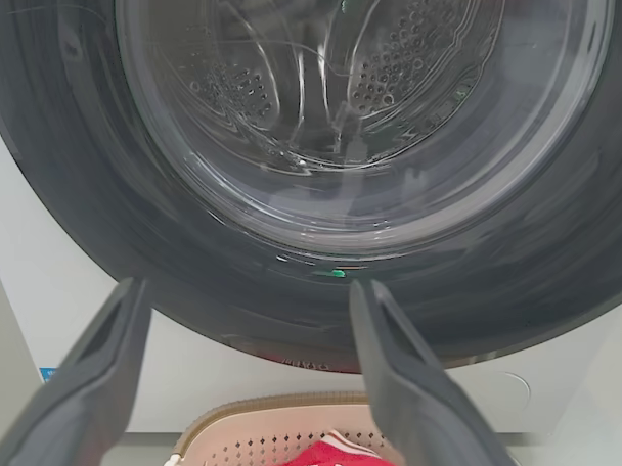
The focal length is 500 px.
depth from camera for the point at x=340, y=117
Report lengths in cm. 40.3 centimeters.
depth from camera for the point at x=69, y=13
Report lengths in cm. 28.9 centimeters.
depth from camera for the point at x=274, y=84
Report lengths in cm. 38.8 centimeters.
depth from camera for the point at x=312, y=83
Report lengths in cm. 38.9 centimeters.
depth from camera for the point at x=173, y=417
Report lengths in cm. 54.4 centimeters.
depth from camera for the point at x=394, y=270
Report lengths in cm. 39.3 centimeters.
